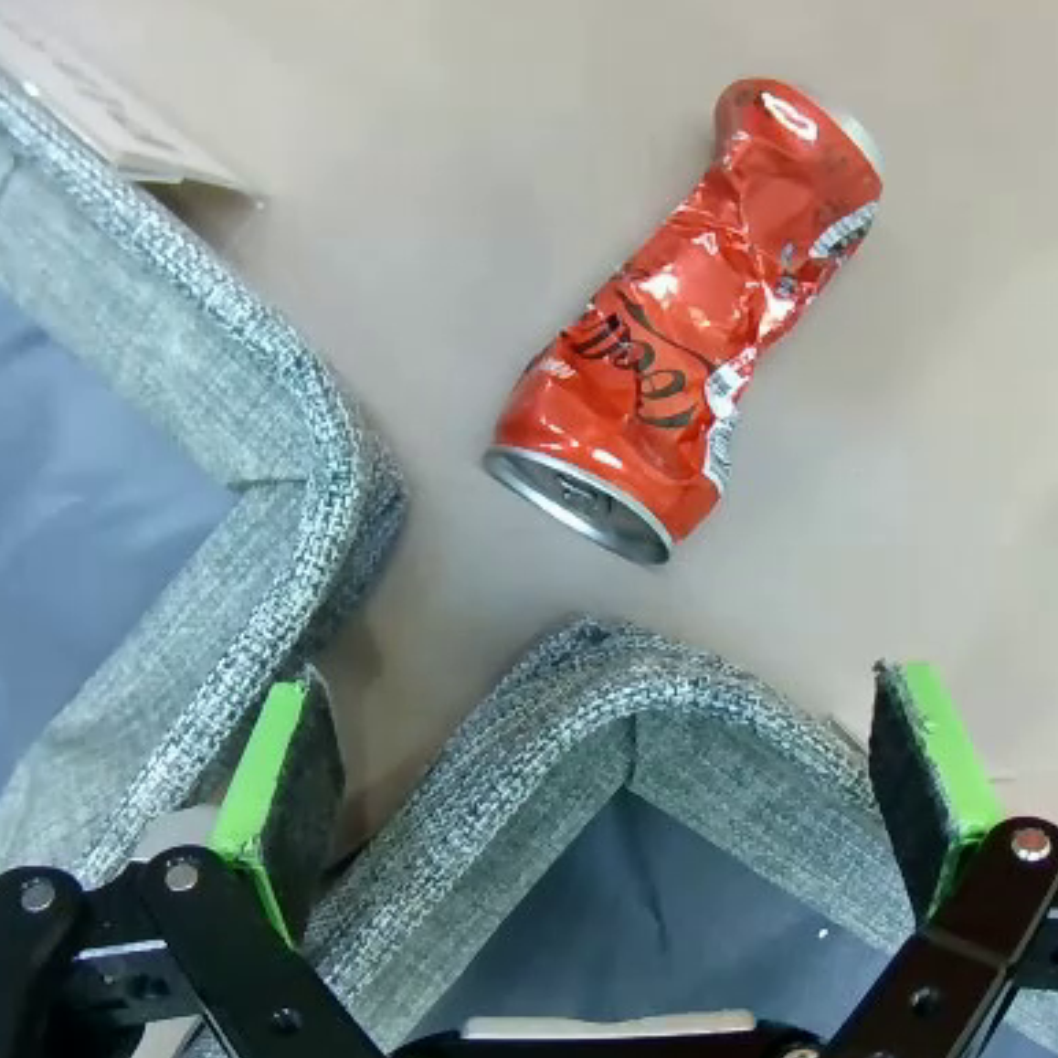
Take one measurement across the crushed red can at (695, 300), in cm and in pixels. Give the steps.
Physical span: about 12.4 cm
Endpoints: (572, 525), (807, 97)
Span in the image = sqrt((807 - 572)^2 + (525 - 97)^2) = 488 px
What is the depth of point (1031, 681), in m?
0.276
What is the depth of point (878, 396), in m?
0.279
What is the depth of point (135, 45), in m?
0.261
